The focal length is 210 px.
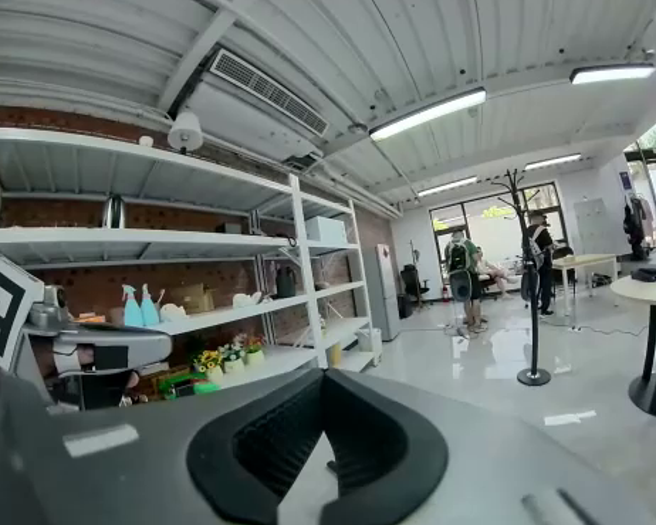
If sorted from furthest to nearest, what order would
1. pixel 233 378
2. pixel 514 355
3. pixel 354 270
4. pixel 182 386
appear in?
pixel 354 270, pixel 514 355, pixel 233 378, pixel 182 386

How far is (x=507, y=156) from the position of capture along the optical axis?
277.9 centimetres

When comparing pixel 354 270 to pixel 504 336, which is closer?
pixel 504 336

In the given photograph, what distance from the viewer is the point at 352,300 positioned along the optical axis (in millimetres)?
3337

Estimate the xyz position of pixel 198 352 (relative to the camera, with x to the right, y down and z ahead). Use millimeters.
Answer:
(-802, 549, 1139)

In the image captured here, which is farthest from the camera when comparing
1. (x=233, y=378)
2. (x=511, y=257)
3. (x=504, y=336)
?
(x=511, y=257)

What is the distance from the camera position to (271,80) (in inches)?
52.15

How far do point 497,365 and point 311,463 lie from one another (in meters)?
1.817

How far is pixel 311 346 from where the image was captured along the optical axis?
5.319ft

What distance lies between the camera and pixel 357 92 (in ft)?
5.924

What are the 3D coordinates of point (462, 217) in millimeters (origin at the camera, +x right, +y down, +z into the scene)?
(3169, -1086, 4584)

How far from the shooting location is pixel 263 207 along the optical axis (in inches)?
73.26

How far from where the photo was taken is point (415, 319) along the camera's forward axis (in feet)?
12.758

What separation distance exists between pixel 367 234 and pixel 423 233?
67.55 inches

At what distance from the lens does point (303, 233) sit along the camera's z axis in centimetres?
160.5

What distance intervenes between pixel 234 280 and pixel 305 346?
81.7cm

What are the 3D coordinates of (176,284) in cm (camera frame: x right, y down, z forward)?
(-107.7, 14.7, 134.0)

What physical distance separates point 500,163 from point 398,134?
2531mm

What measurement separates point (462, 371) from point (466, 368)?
70 millimetres

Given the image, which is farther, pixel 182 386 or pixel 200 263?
pixel 200 263

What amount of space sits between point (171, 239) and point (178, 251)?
0.367m

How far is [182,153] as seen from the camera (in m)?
1.015

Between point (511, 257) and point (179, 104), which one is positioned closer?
point (179, 104)
